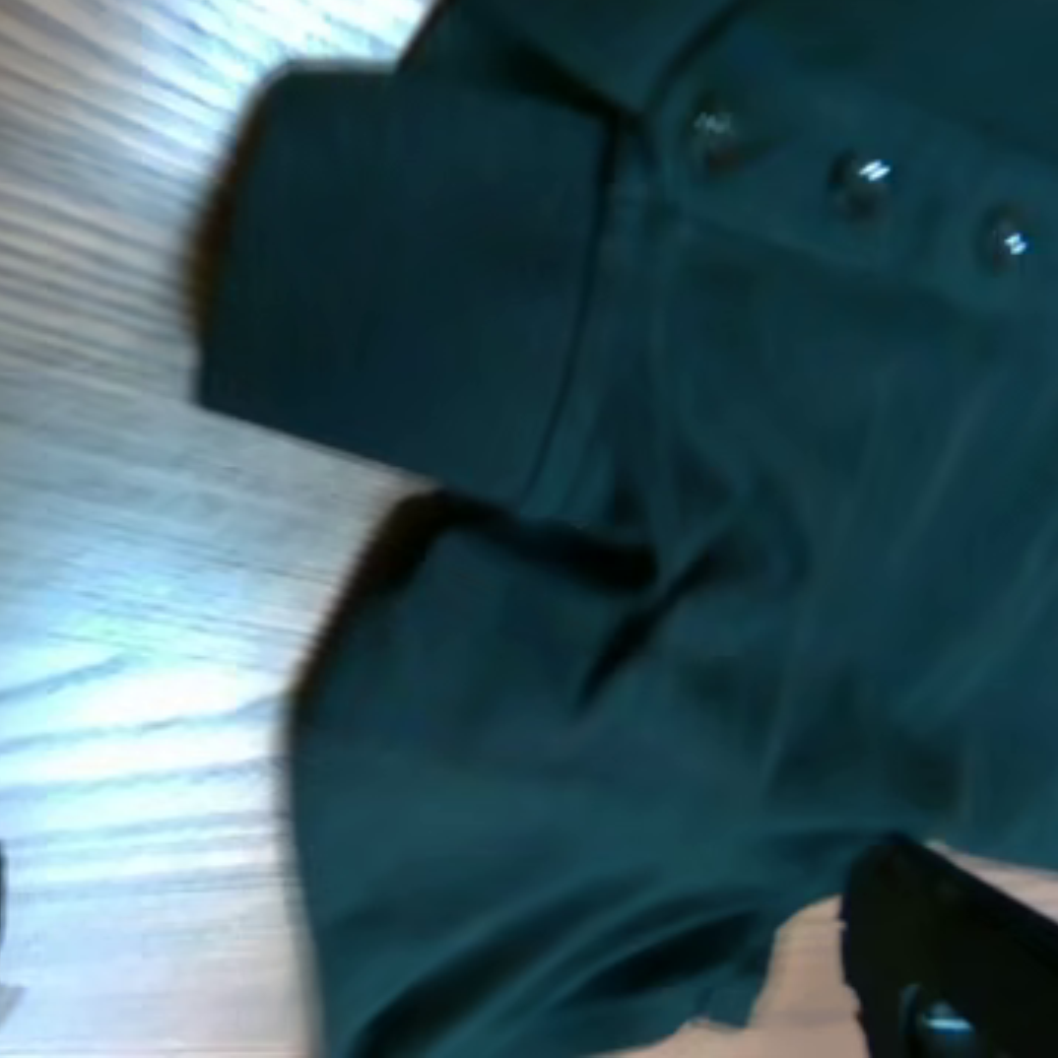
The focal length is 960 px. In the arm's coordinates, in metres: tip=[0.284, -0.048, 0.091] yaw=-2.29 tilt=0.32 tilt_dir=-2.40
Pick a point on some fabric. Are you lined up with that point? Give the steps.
Fabric: at (908, 453)
Spot straight below the gripper: (259, 464)
Offset right in the picture ≈ 0.149 m
Offset up in the picture ≈ -0.013 m
Picture right, in the arm's axes = (cos(yaw), sin(yaw)) = (cos(-2.29), sin(-2.29)) = (-0.659, -0.752)
Picture up, in the arm's axes = (-sin(yaw), cos(yaw)) = (0.752, -0.659)
Move = offset right * picture right + offset up * picture up = 0.149 * (-0.659, -0.752) + (-0.013) * (0.752, -0.659) = (-0.108, -0.103) m
New position = tip + move = (0.284, -0.048) + (-0.108, -0.103) = (0.176, -0.151) m
Length of the move = sqrt((-0.108)^2 + (-0.103)^2) = 0.149 m
Lined up (within 0.02 m)? 0.149 >= 0.02, so no
